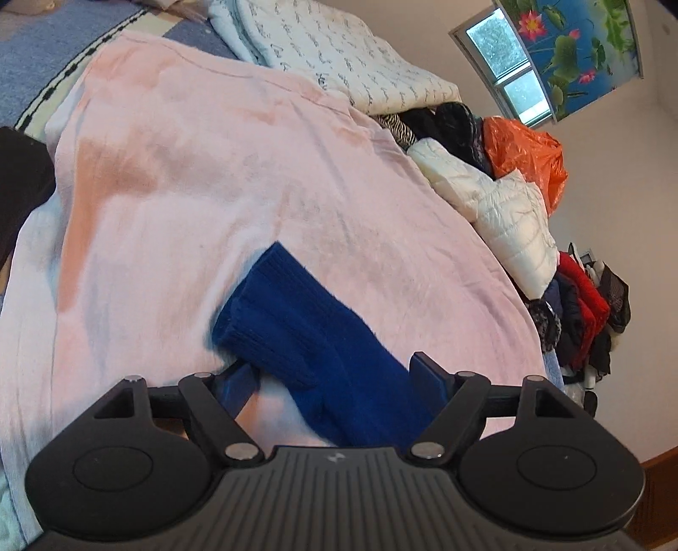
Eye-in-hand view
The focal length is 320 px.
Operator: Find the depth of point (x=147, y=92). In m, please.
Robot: about 0.167m
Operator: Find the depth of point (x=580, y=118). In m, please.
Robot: about 1.800m
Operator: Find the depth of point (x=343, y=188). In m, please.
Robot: about 0.278m
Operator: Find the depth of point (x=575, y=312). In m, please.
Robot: about 1.402m
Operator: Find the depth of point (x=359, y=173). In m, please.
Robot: about 0.316m
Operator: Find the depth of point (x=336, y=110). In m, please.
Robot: about 0.356m
